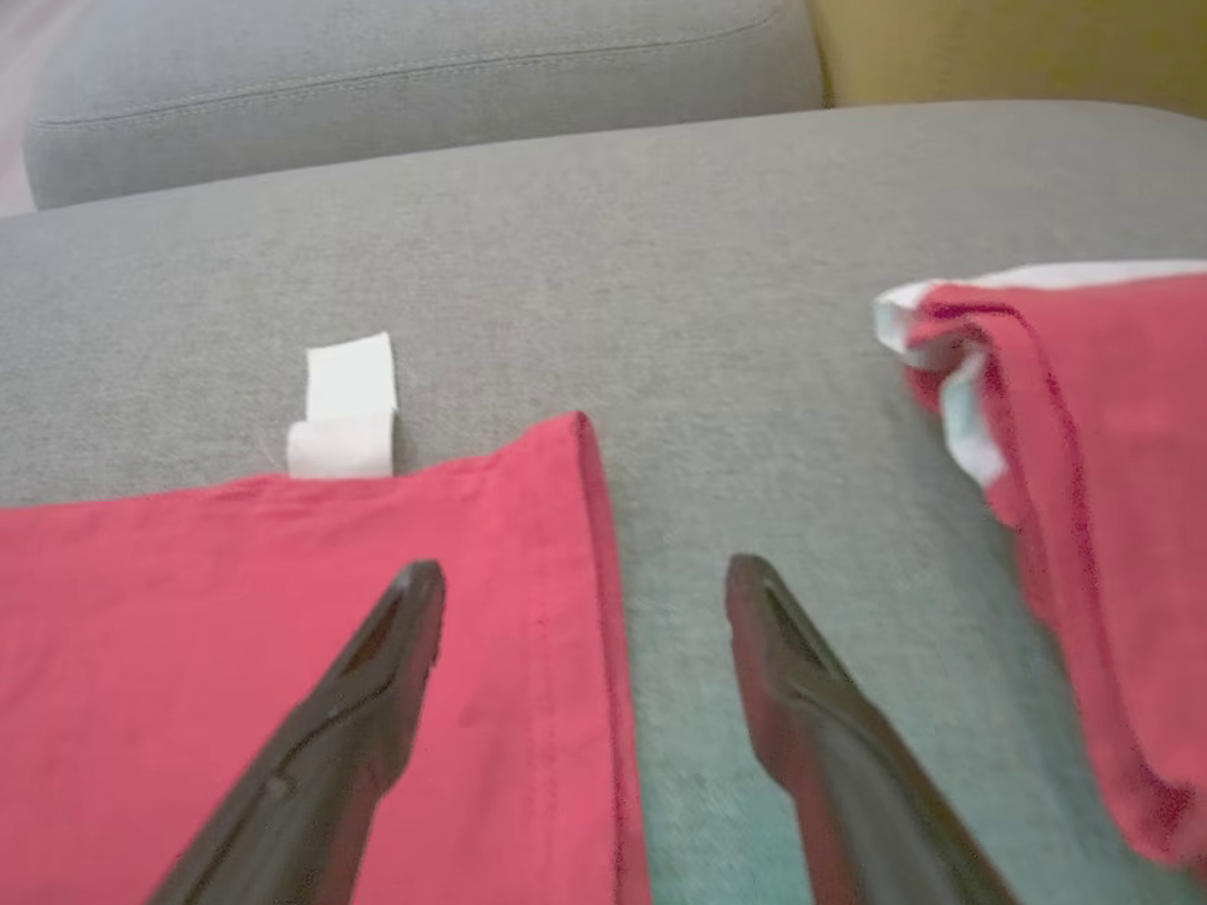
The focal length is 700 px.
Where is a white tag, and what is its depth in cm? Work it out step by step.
Location: (347, 411)
Endpoints: (306, 405), (395, 405)
Size in pixels = 395 - 306 = 89 px
Physical size ≈ 2.6 cm
Depth = focal length × physical size / size in pixels = 700 × 2.6 / 89 = 20.4 cm
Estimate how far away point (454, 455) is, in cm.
18.7
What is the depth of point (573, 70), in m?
0.421
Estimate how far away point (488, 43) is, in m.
0.419
